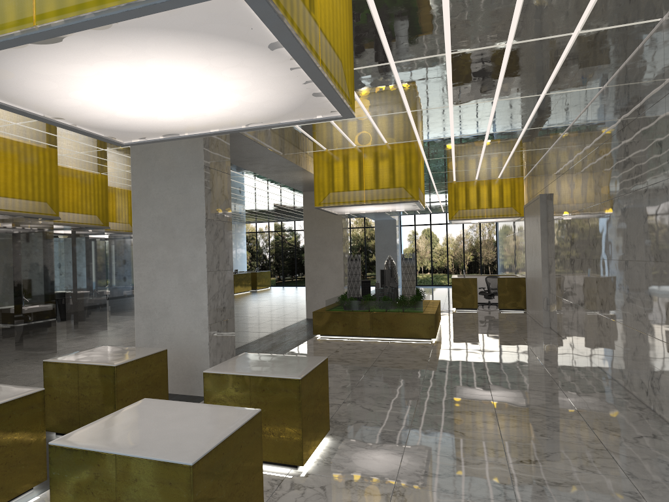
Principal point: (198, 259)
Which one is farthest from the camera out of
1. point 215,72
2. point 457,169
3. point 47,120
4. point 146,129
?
point 457,169

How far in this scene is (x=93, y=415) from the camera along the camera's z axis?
26.0ft

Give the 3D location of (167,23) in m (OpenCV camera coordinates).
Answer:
(-0.20, -1.55, 3.68)

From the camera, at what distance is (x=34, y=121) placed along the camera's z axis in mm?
13007

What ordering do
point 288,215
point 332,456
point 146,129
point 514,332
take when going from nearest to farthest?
point 146,129 → point 332,456 → point 514,332 → point 288,215

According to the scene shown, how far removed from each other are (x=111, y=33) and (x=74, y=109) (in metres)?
1.98

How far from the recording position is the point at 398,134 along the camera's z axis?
1536cm

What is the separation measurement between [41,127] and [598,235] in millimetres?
12873

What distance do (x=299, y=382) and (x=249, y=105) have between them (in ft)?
10.7

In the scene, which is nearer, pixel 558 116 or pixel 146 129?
pixel 146 129

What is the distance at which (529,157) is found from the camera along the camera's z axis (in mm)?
19568

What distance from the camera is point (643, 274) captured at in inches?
363

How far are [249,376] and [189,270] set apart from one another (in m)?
4.03

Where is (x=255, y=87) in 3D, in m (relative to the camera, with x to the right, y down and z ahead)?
(0.52, -1.57, 5.10)

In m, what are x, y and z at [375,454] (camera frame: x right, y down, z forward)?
(2.29, 2.54, 7.26)

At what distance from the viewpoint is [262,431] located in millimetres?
6854

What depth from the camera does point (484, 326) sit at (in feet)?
64.7

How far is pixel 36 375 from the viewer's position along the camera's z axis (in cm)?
1291

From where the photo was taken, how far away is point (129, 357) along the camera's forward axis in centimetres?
831

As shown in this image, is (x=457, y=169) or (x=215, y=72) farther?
(x=457, y=169)

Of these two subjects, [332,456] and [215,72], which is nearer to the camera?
[215,72]

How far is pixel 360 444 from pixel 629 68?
812cm

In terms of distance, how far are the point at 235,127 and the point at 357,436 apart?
470 centimetres
